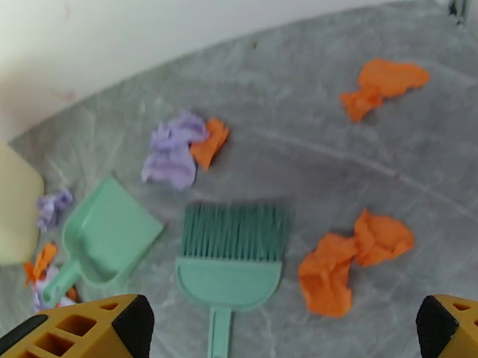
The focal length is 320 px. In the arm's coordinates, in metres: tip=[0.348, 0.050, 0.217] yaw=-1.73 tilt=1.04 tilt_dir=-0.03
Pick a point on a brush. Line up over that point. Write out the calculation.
Brush: pixel (232, 260)
Going straight down, the gripper lands at: (334, 325)
Offset right in the picture ≈ -0.104 m
Offset up in the picture ≈ 0.071 m
Picture right, in the arm's axes = (cos(yaw), sin(yaw)) = (cos(-1.73), sin(-1.73)) = (-0.159, -0.987)
Picture up, in the arm's axes = (-sin(yaw), cos(yaw)) = (0.987, -0.159)
Move = offset right * picture right + offset up * picture up = -0.104 * (-0.159, -0.987) + 0.071 * (0.987, -0.159) = (0.087, 0.091) m
Goal = tip + move = (0.348, 0.050) + (0.087, 0.091) = (0.435, 0.141) m
Length of the move = sqrt(0.087^2 + 0.091^2) = 0.126 m
Lined up to begin with (within 0.02 m)? 0.126 >= 0.02, so no
